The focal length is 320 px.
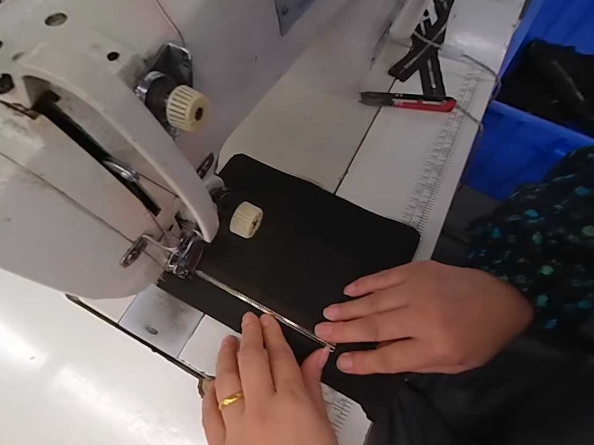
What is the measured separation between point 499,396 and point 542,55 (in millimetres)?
706

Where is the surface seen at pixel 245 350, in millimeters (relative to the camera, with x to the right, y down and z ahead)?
(-38, 96, 242)

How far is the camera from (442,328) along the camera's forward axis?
0.730 feet

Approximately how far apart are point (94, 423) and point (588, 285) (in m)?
0.58

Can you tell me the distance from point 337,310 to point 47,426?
41.9 centimetres

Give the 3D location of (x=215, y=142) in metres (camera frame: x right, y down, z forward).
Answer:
(-0.045, -0.044, 0.179)

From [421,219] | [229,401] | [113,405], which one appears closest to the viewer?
[229,401]

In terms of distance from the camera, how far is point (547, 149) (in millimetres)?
476

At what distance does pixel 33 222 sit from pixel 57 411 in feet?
1.52

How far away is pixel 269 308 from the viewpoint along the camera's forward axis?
29.2 centimetres

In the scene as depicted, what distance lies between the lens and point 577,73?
689 mm

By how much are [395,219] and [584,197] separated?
0.16 meters

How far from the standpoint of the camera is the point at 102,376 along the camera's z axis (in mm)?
478

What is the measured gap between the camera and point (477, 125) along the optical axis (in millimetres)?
374

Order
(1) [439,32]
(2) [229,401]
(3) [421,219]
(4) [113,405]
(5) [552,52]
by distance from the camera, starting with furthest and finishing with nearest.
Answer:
1. (5) [552,52]
2. (4) [113,405]
3. (1) [439,32]
4. (3) [421,219]
5. (2) [229,401]

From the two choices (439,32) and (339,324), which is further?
(439,32)

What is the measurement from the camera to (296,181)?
1.132ft

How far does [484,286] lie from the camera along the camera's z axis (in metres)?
0.24

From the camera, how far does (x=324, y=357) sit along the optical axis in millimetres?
263

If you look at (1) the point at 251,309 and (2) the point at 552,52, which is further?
(2) the point at 552,52

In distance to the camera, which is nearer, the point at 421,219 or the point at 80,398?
the point at 421,219

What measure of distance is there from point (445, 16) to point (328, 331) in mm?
443

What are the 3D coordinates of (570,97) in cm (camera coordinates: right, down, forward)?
(56.5, -25.9, 66.9)
